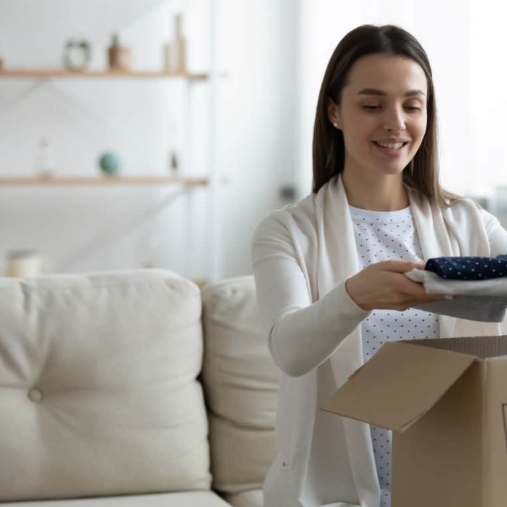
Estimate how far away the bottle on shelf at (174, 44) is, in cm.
482.4
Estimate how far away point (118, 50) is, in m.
4.785
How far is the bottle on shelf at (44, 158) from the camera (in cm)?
475.4
